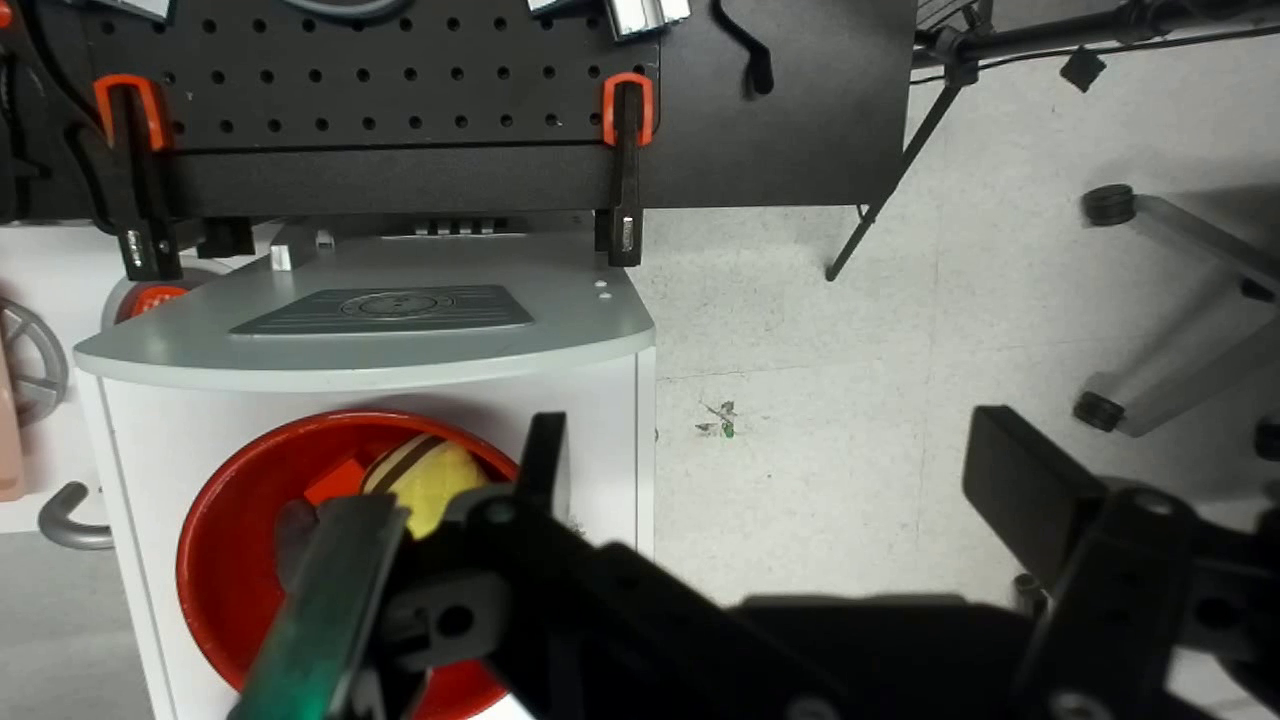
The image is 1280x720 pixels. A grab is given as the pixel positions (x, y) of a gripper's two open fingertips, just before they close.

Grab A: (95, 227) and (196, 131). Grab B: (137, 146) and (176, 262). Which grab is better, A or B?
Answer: A

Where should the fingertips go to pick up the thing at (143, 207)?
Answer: [[109, 181], [188, 176]]

